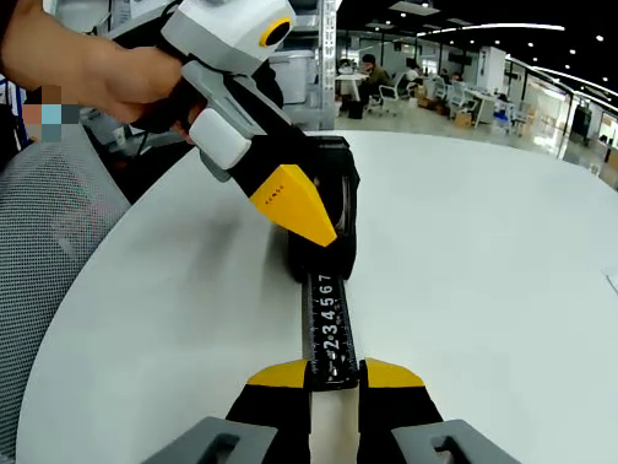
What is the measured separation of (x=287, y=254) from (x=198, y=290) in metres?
0.08

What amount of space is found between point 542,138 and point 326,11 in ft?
16.75

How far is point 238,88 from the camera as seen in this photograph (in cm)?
15.9

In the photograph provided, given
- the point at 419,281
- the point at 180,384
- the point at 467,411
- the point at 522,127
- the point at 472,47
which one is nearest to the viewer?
the point at 467,411

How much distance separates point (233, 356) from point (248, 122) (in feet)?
0.45

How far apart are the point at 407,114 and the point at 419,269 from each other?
15.525 feet

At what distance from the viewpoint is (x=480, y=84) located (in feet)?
14.10

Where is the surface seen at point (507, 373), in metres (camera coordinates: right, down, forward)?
(0.118, 0.088, 0.106)

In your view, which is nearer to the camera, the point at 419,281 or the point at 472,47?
the point at 419,281

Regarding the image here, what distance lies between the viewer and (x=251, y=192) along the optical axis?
14.0 cm

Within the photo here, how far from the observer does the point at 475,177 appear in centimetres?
32.7

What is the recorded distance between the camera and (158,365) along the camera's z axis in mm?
130

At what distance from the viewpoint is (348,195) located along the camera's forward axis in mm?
163

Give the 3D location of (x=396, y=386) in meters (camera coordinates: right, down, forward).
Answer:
(0.030, 0.056, 0.078)

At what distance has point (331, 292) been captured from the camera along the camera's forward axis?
156 mm

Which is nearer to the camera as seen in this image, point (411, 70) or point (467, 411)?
point (467, 411)

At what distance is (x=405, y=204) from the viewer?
265 mm

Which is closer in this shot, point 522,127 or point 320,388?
point 320,388

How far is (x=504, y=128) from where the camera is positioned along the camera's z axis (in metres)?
3.48

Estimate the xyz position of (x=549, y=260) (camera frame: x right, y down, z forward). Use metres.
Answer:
(0.238, 0.029, 0.174)

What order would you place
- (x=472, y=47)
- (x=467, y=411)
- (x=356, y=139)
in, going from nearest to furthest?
(x=467, y=411) → (x=356, y=139) → (x=472, y=47)

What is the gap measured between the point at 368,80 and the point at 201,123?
4.93 meters

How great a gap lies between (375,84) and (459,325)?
4933 mm
